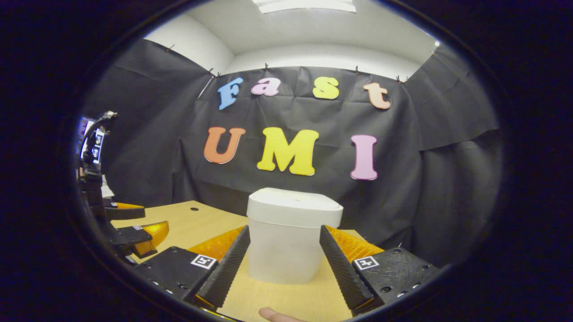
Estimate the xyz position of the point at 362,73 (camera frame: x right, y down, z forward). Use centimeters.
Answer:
(63.0, -90.1, 82.5)

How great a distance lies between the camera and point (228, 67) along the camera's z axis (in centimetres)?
114.7

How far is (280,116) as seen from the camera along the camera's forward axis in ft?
2.925

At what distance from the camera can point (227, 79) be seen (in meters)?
1.012

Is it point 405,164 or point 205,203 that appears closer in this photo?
point 405,164

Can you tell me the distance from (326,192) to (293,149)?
1.140 feet

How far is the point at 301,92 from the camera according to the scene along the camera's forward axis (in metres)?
0.903

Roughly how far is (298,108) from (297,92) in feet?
0.564

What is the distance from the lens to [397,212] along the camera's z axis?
2.132 feet

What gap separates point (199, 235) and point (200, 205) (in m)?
0.423

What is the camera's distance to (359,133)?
779 mm

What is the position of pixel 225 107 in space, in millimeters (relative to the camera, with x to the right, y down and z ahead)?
(-501, -532, 963)

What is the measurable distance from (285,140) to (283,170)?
20.9cm

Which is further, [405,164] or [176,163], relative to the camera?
[176,163]

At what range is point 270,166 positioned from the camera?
85.5 centimetres

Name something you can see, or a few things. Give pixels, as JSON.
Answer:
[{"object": "bin", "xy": [291, 239]}]

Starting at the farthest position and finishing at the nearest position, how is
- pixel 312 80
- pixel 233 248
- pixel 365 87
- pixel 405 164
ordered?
pixel 312 80, pixel 365 87, pixel 405 164, pixel 233 248

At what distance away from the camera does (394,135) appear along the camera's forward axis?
0.710 m
